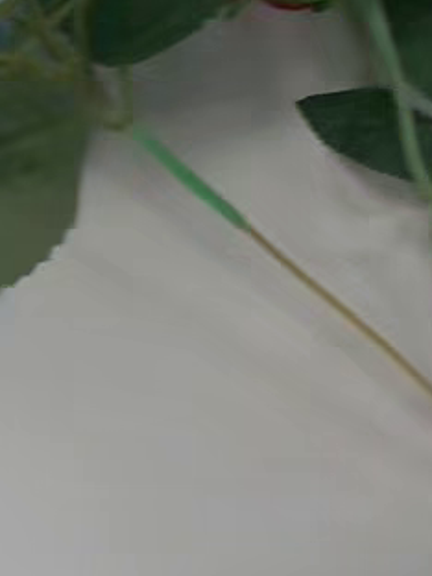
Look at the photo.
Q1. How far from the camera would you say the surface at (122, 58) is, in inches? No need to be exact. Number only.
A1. 9

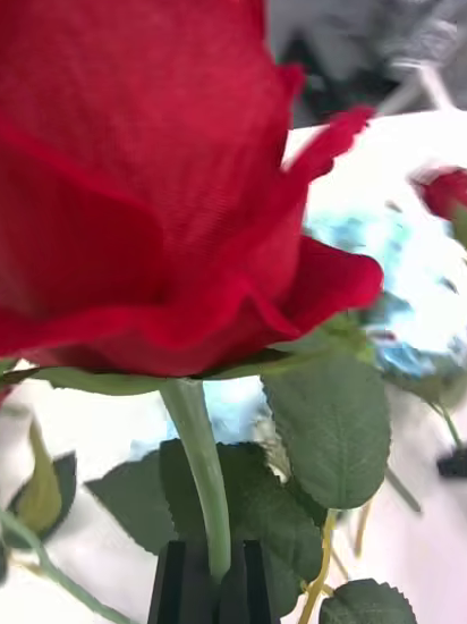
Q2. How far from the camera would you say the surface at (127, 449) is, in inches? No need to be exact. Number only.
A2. 11

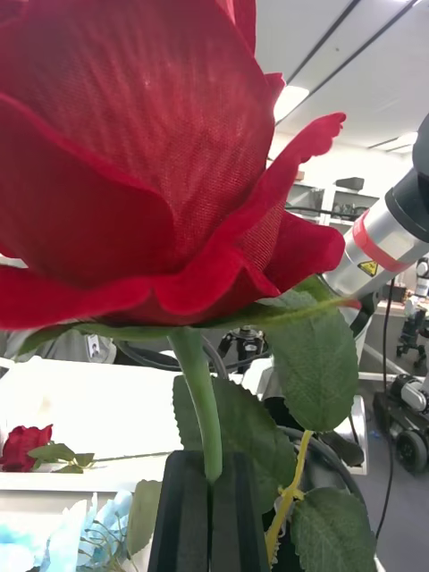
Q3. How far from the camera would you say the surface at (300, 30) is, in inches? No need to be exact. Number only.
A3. 110

